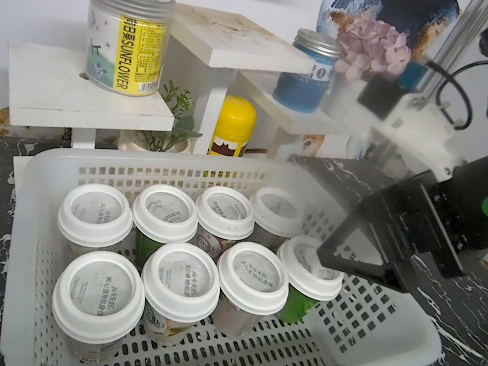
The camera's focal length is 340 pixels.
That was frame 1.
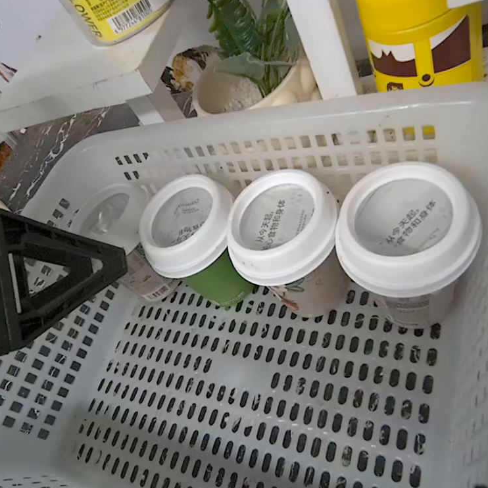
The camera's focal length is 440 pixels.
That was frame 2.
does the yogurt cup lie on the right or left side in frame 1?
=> Left.
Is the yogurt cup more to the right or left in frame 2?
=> Right.
